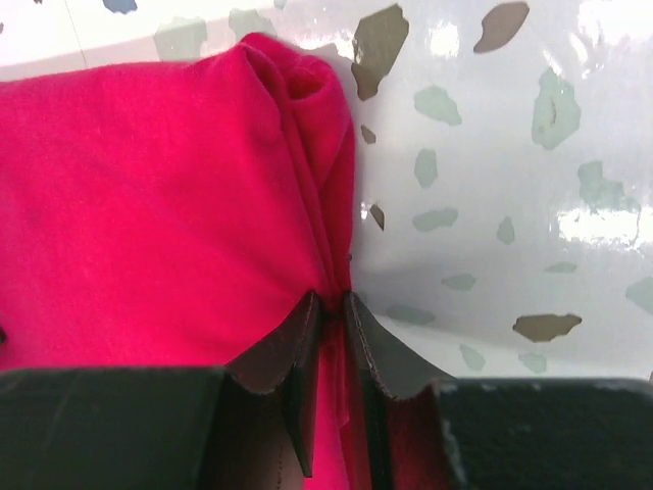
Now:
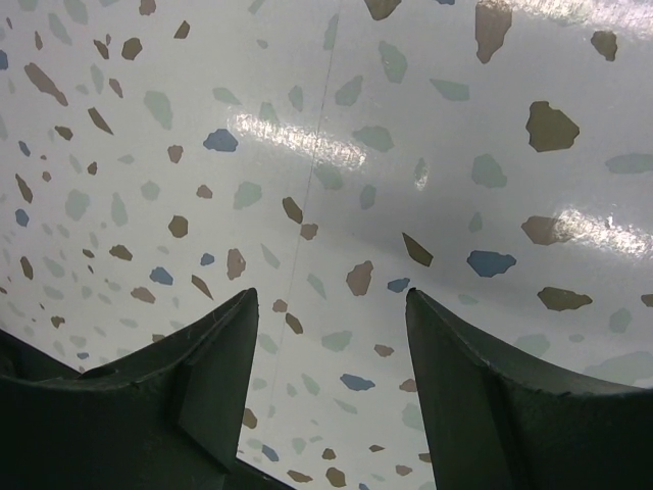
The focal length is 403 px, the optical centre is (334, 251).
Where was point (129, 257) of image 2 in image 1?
out of view
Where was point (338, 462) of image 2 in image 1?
out of view
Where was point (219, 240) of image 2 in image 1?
out of view
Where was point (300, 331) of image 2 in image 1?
out of view
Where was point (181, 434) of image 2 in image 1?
on the gripper
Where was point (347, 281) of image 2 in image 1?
out of view
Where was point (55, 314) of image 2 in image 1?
out of view
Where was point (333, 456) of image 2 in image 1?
out of view
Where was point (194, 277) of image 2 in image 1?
out of view
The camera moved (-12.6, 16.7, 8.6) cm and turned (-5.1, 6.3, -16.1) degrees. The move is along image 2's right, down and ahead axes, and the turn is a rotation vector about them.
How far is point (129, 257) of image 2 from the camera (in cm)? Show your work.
Same point in image 1: out of view, so can't triangulate
Depth: about 25.1 cm
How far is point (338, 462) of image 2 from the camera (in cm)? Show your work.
Same point in image 1: out of view, so can't triangulate
Depth: about 25.8 cm
